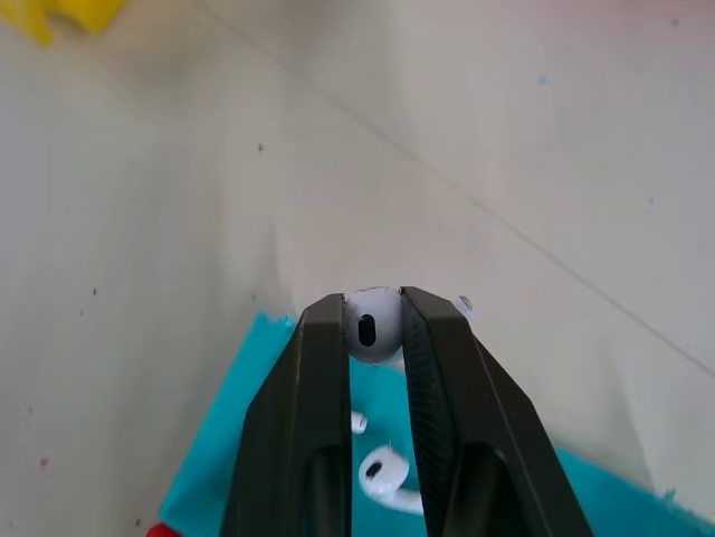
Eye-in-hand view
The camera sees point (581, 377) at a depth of 0.17m.
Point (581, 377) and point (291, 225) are 0.14m apart.
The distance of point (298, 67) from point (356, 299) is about 0.18m.
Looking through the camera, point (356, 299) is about 0.09m away.
